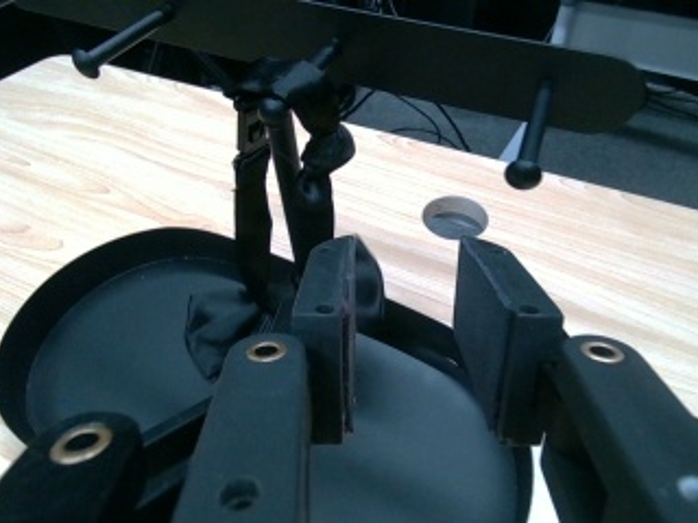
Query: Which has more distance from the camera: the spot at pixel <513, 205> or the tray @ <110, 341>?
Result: the spot at pixel <513, 205>
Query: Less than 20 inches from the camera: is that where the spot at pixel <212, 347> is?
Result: yes
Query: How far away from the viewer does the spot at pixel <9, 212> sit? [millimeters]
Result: 392 millimeters
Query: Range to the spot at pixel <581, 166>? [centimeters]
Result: 140.2 centimeters
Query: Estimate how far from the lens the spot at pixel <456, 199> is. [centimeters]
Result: 37.4 centimeters
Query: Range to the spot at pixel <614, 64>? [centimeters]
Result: 12.1 centimeters
